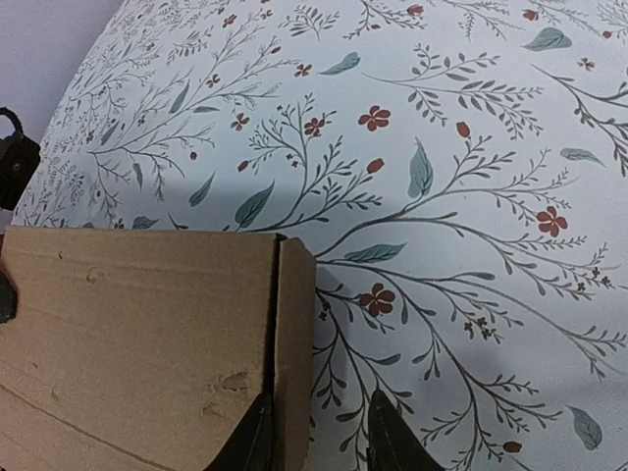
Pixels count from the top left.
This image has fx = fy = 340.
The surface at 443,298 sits 5.4 inches from the camera.
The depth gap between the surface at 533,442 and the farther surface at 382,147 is 2.5 inches.
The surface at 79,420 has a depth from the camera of 4.1 inches.
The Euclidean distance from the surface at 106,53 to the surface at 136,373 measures 19.7 inches.
